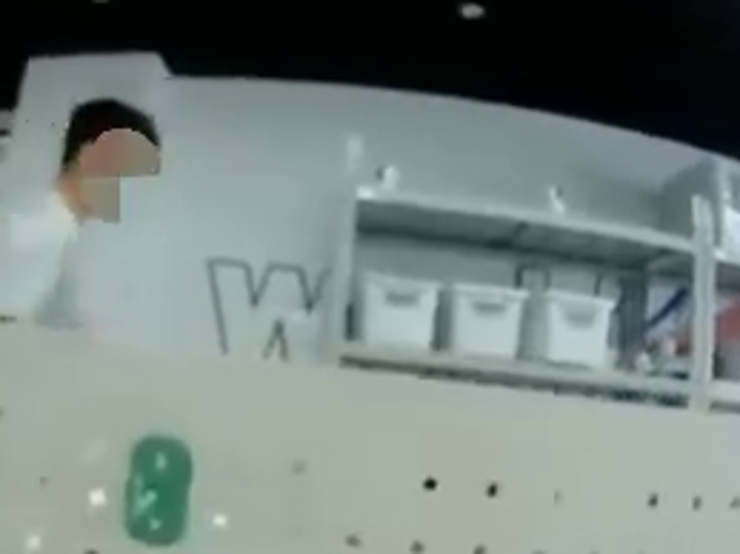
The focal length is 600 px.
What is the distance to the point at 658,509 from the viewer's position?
22.9 cm

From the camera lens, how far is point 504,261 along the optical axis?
9.049ft

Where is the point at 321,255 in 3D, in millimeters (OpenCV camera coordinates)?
(-219, -96, 2749)

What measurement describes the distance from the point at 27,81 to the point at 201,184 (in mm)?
1116

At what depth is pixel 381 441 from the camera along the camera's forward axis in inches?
8.77

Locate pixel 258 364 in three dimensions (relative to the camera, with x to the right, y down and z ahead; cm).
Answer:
(-4.1, 3.3, 22.3)

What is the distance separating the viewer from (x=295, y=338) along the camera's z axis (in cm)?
267.0

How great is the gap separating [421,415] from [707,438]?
137mm

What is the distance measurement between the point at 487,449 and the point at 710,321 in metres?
2.37

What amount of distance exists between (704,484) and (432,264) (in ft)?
8.16

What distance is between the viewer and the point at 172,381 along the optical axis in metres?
0.22

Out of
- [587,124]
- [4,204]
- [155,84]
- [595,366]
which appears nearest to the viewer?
[595,366]

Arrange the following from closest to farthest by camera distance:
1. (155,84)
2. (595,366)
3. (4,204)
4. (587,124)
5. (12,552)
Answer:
(12,552) < (595,366) < (4,204) < (155,84) < (587,124)

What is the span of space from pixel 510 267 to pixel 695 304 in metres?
0.89

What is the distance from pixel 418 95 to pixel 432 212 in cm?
89.5

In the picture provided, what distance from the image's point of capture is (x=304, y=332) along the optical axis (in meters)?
2.68

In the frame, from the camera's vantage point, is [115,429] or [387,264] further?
[387,264]

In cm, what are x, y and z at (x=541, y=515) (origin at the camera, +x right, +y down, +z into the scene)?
(7.3, 9.1, 22.4)

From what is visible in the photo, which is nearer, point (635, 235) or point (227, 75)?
point (635, 235)

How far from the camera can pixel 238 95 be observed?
9.439 feet

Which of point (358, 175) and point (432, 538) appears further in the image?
point (358, 175)

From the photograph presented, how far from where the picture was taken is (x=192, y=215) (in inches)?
107.76

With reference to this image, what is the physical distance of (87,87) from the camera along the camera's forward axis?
269.7cm
